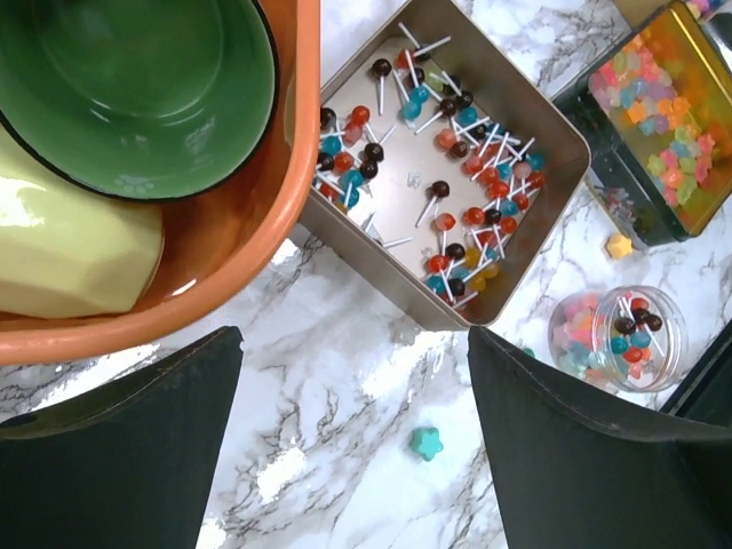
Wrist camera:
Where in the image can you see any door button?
I can't tell, because I don't see any door button.
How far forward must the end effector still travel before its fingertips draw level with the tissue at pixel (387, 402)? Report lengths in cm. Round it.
This photo doesn't show any tissue.
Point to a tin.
(623, 189)
